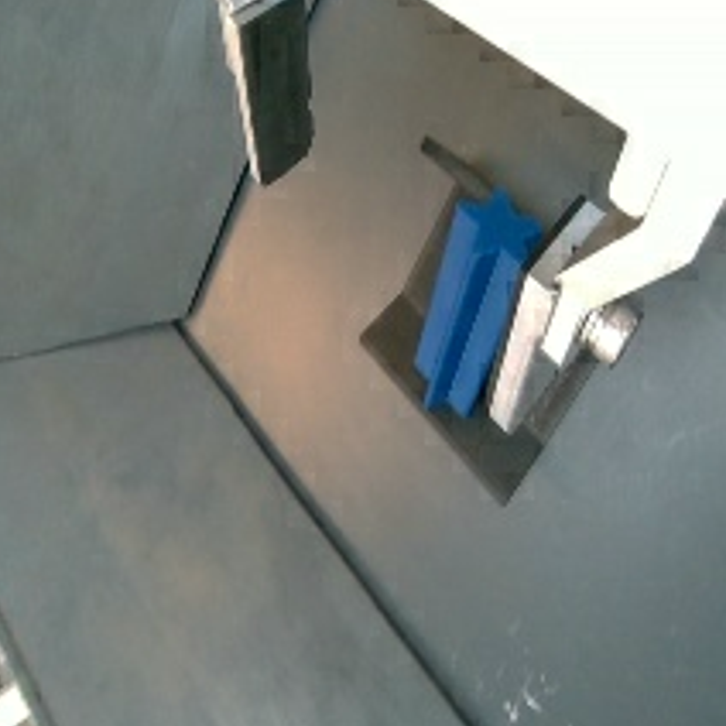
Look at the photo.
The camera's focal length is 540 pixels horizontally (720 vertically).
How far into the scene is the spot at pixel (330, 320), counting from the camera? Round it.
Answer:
40 cm.
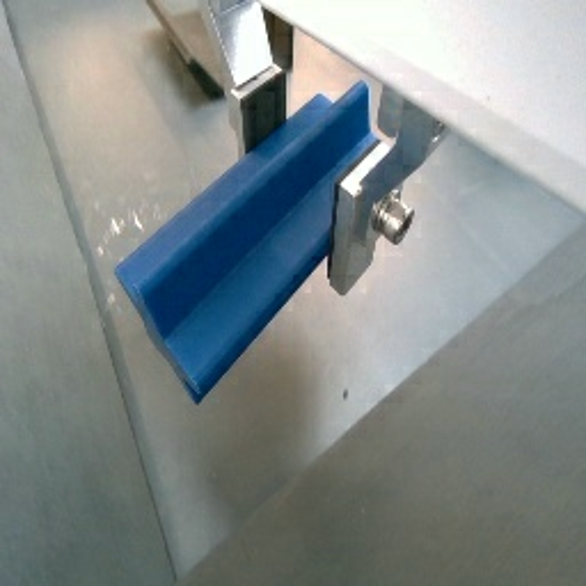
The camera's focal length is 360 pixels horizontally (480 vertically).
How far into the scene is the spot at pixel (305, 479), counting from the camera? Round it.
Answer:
17 cm.
